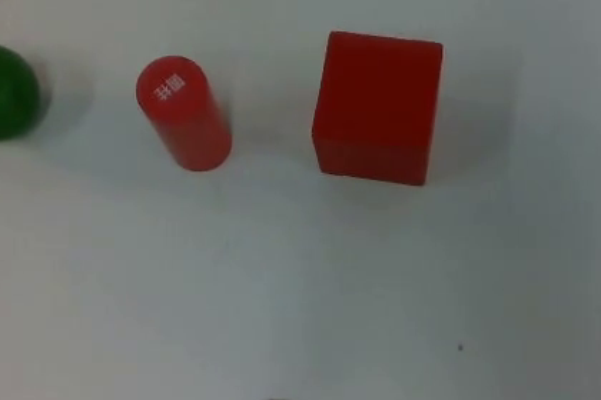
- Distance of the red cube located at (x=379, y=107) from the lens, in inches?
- 13.8in
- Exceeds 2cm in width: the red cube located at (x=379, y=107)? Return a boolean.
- true
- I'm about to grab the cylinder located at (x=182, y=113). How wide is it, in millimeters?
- 27mm
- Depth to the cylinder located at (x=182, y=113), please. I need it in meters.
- 0.346m
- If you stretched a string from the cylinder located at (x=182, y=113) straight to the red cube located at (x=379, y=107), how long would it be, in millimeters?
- 79mm
